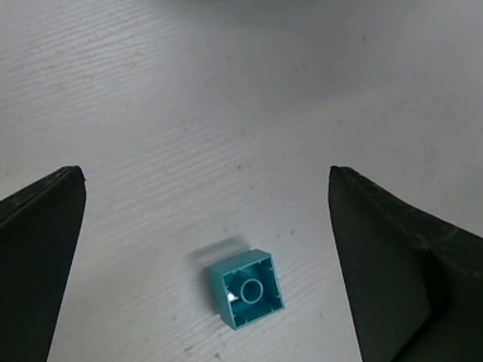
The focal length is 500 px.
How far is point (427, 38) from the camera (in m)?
0.354
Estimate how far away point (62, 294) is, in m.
0.131
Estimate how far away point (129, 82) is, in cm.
27.2
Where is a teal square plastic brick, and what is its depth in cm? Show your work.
Position in the image: (245, 286)
Edge pixels: (235, 257), (257, 319)
Span in the image = sqrt((257 - 235)^2 + (319 - 257)^2) = 66 px
Actual span ≈ 3.5 cm
Depth = focal length * actual span / span in the image = 500 * 3.5 / 66 = 26.5 cm
